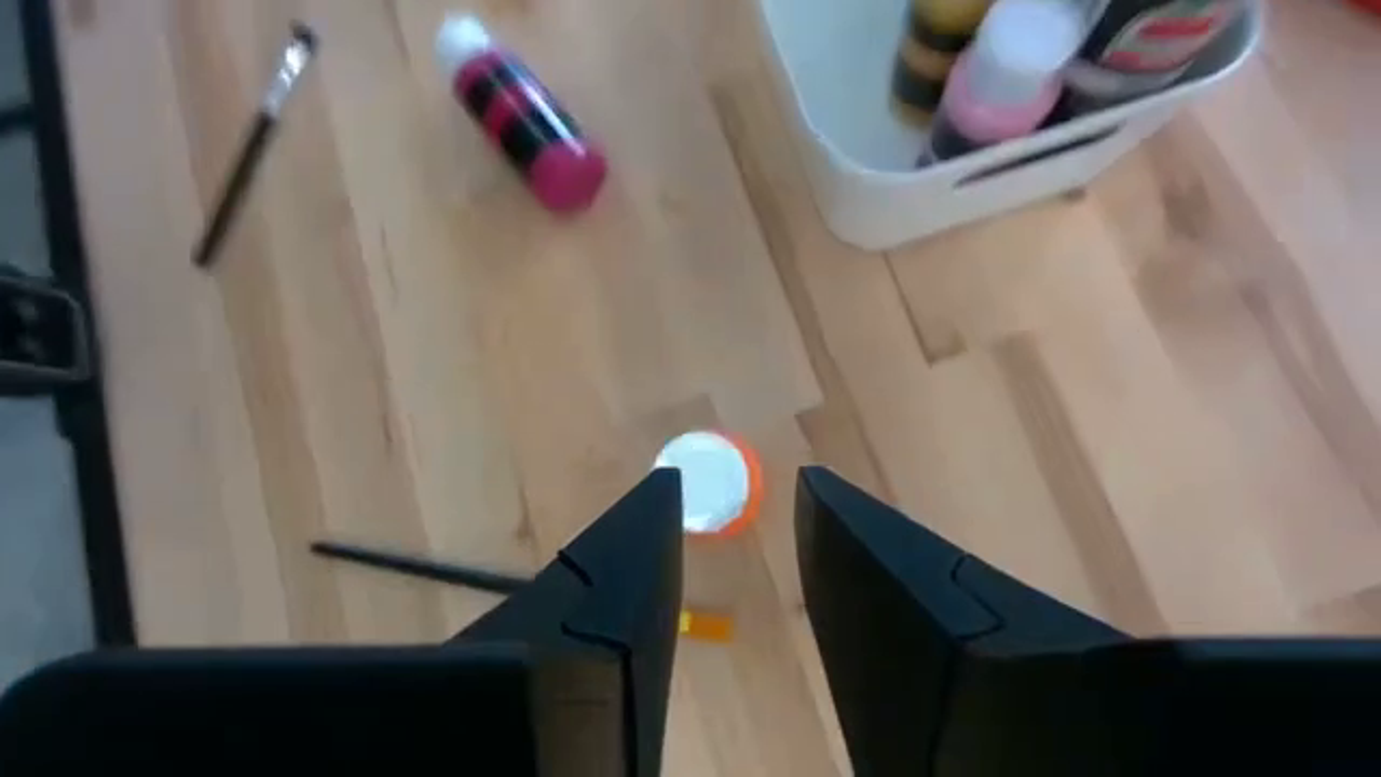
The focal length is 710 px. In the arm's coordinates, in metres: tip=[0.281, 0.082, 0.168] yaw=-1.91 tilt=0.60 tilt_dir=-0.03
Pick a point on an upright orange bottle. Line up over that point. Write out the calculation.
Upright orange bottle: pixel (710, 480)
Spot straight below the gripper: (802, 519)
Error right in the image ≈ -0.020 m
Error up in the image ≈ 0.009 m
Image right, in the arm's axes = (cos(yaw), sin(yaw)) = (cos(-1.91), sin(-1.91)) = (-0.333, -0.943)
Image up, in the arm's axes = (-sin(yaw), cos(yaw)) = (0.943, -0.333)
Move = error right × image right + error up × image up = -0.020 × (-0.333, -0.943) + 0.009 × (0.943, -0.333) = (0.015, 0.016) m
New position = tip + move = (0.281, 0.082) + (0.015, 0.016) = (0.296, 0.098) m
Distance to move = √(0.015² + 0.016²) = 0.022 m
Already lined up (within 0.02 m)? 0.022 ≥ 0.02, so no
